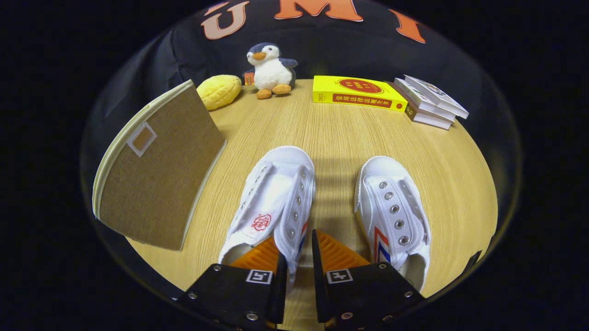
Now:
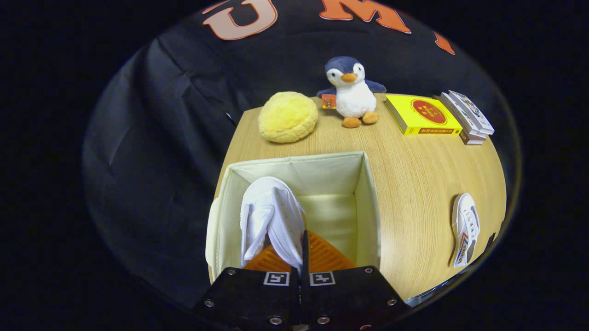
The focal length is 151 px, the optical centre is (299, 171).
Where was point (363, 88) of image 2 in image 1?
[275, 65]
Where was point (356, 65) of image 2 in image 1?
[267, 46]
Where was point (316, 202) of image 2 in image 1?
hidden
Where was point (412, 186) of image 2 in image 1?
[291, 140]
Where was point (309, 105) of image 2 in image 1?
[229, 80]
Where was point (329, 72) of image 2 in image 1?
[247, 55]
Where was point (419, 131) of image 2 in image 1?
[334, 98]
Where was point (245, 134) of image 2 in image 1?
hidden
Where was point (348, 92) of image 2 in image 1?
[260, 68]
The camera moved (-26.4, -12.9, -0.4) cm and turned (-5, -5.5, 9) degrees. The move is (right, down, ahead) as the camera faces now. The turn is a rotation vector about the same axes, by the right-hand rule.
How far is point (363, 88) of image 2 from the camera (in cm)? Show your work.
Same point in image 1: (275, 65)
Lens distortion: too large to triangulate
Depth ≈ 30.8 cm
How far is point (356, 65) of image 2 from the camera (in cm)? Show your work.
Same point in image 1: (267, 46)
Lens distortion: too large to triangulate
Depth ≈ 25.1 cm
